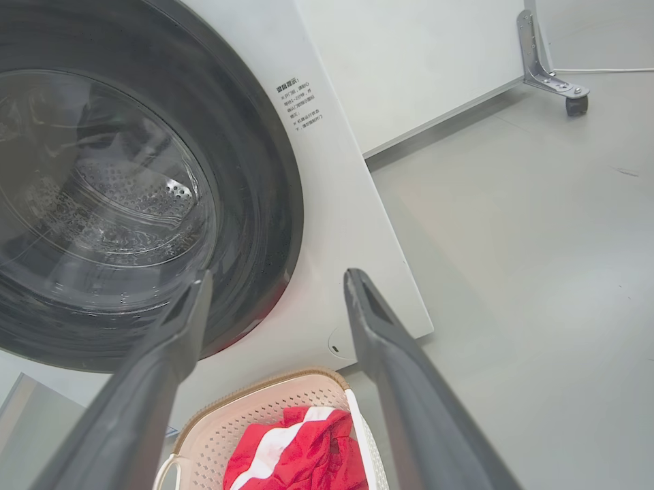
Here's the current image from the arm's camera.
- Compute the depth of the spot at (x=595, y=450) in camera coordinates. Answer in inches. No need to be exact. Digits only.
= 15
- How far does the laundry basket at pixel (x=263, y=416) lie from the point of view of this shot (inches)? No need to be exact. Digits only.
= 19
- depth from camera for the spot at (x=297, y=309)
Answer in inches. No need to be exact. Digits only.
= 18
- Judging from the image, how far is the spot at (x=492, y=126) from the laundry basket at pixel (x=263, y=416) (inches)? No need to be exact. Digits only.
= 36
- please estimate depth for the spot at (x=155, y=87)
Answer in inches. No need to be exact. Digits only.
= 12
- depth of the spot at (x=653, y=47)
Answer in inches. No need to be exact. Digits only.
= 34
- At what distance from the camera does the spot at (x=637, y=323) appear (inches)? No need to be exact. Digits only.
= 18
